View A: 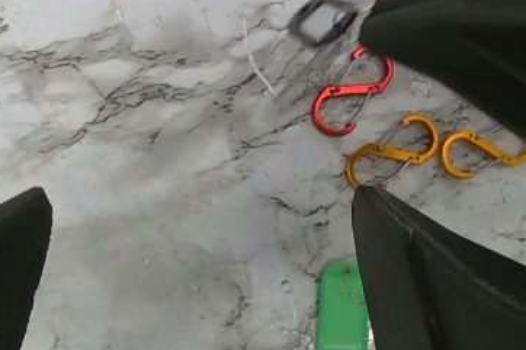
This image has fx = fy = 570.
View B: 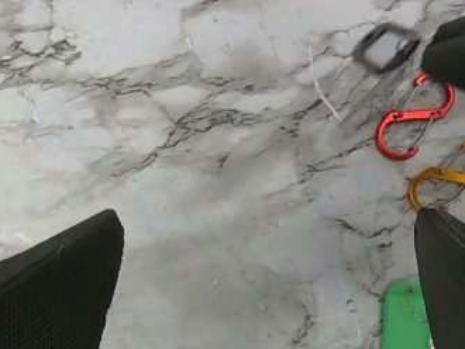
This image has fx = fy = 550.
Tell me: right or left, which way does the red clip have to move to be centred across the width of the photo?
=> left
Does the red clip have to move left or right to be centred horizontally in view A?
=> left
